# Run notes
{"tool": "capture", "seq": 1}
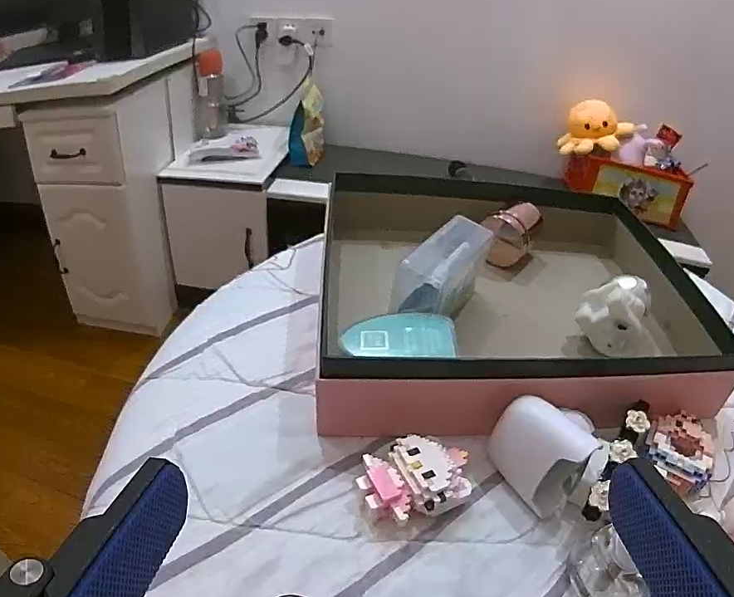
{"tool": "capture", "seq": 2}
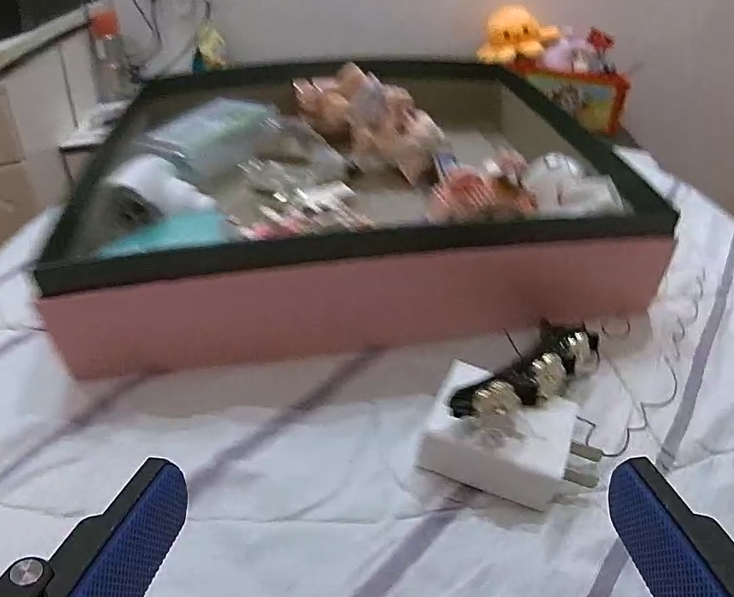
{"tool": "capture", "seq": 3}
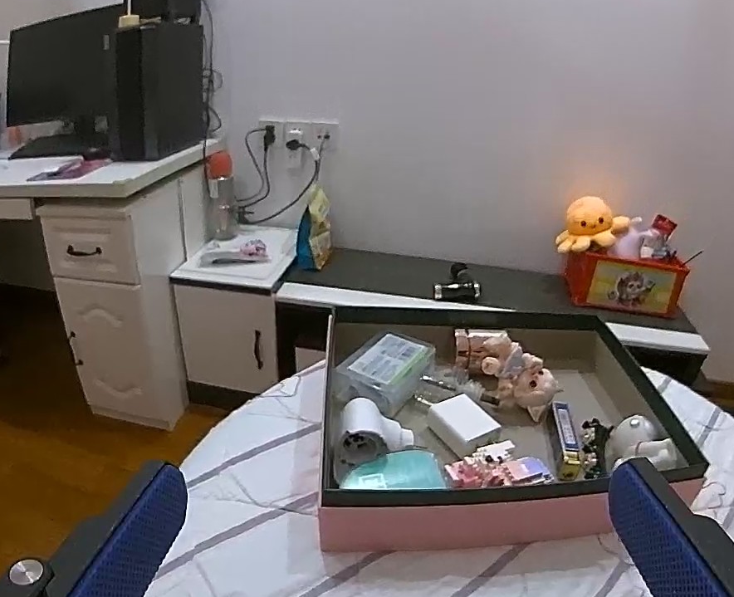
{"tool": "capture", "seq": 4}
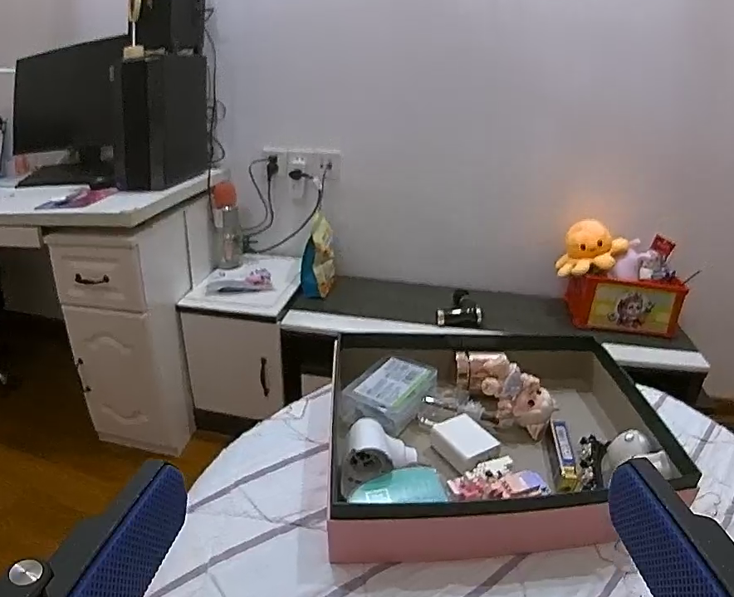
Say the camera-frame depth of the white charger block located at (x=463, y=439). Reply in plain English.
Seen from the camera, the white charger block located at (x=463, y=439) lies at a depth of 41.3 cm.
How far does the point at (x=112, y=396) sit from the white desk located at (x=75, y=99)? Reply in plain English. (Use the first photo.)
As the crow flies, the white desk located at (x=75, y=99) to the point at (x=112, y=396) is 73.8 cm.
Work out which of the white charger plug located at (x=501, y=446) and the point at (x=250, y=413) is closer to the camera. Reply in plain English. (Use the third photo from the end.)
Of the point at (x=250, y=413) and the white charger plug located at (x=501, y=446), the one nearer the lens is the white charger plug located at (x=501, y=446).
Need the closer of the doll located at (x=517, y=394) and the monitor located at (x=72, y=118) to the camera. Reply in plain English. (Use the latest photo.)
Between the doll located at (x=517, y=394) and the monitor located at (x=72, y=118), the one closer to the camera is the doll.
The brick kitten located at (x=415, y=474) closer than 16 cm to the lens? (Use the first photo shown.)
No
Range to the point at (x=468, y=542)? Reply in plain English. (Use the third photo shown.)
By my estimate, the point at (x=468, y=542) is 30.9 cm from the camera.
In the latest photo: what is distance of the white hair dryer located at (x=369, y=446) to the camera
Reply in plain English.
The distance from the camera to the white hair dryer located at (x=369, y=446) is 35.5 cm.
